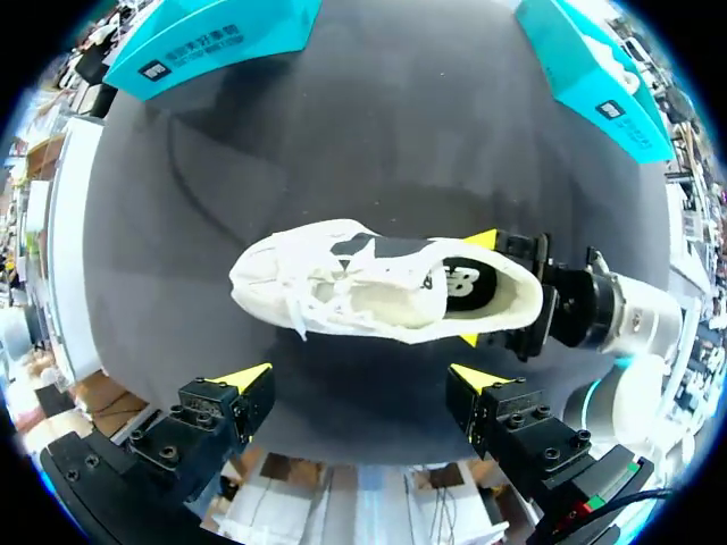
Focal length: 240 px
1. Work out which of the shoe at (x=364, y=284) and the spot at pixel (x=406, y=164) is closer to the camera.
the shoe at (x=364, y=284)
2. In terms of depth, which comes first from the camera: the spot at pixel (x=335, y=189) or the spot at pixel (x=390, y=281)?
the spot at pixel (x=390, y=281)
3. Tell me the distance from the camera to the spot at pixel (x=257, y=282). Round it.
0.21 metres
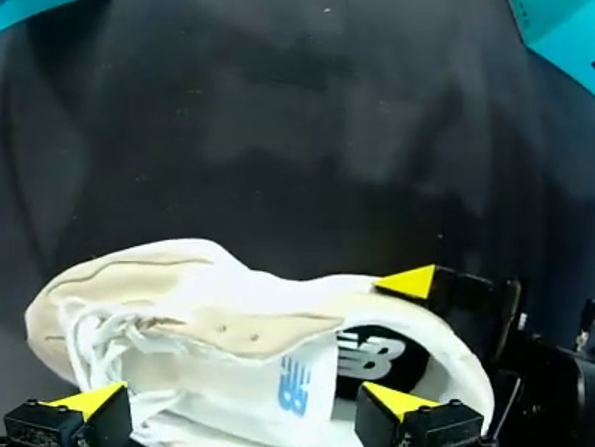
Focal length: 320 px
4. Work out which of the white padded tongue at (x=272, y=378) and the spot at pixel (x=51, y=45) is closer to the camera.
the white padded tongue at (x=272, y=378)
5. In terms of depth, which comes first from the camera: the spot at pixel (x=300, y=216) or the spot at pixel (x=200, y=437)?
the spot at pixel (x=200, y=437)
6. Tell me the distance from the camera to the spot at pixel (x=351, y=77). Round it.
0.22 metres
